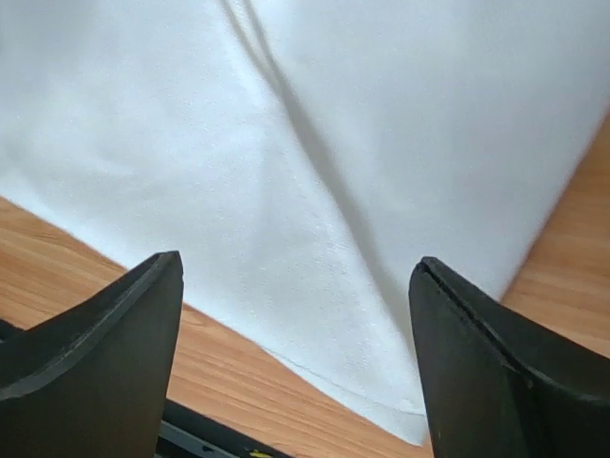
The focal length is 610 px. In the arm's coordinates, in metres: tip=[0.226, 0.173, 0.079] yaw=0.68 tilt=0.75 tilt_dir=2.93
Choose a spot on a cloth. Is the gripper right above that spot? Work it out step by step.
Cloth: at (309, 49)
Going straight down, the gripper lands at: (391, 195)
Error right in the image ≈ -0.031 m
Error up in the image ≈ 0.047 m
Image right, in the arm's axes = (cos(yaw), sin(yaw)) = (cos(0.68), sin(0.68)) = (0.778, 0.629)
Image up, in the arm's axes = (-sin(yaw), cos(yaw)) = (-0.629, 0.778)
Move = error right * image right + error up * image up = -0.031 * (0.778, 0.629) + 0.047 * (-0.629, 0.778) = (-0.054, 0.017) m
New position = tip + move = (0.226, 0.173) + (-0.054, 0.017) = (0.172, 0.190) m
Length of the move = sqrt((-0.054)^2 + 0.017^2) = 0.057 m
Lined up (within 0.02 m)? 0.057 >= 0.02, so no
